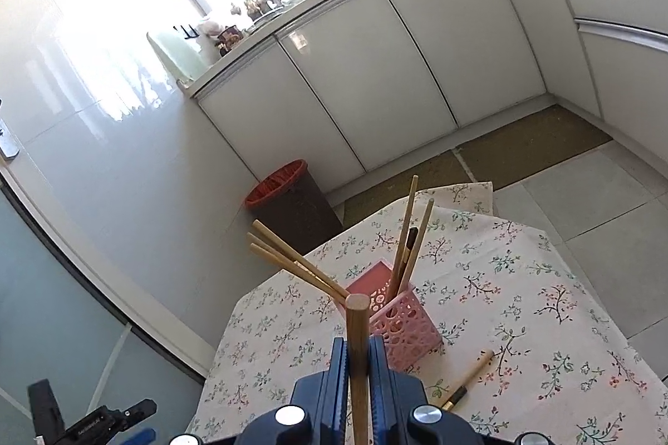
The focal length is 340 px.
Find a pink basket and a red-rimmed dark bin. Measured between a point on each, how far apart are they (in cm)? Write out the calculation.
Pink basket: at (409, 333), depth ~ 36.1 cm
Red-rimmed dark bin: at (288, 202), depth ~ 106.9 cm
Difference in the image plane ~ 38.9 cm
Depth difference = 106.9 - 36.1 = 70.8 cm
Straight-line distance = sqrt(difference in the image plane**2 + depth difference**2) = sqrt(38.9**2 + 70.8**2) = 80.8 cm
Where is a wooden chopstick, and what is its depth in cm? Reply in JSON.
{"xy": [391, 295], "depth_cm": 35.9}
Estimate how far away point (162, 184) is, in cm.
83.3
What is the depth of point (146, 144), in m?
0.81
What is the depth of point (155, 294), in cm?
69.5
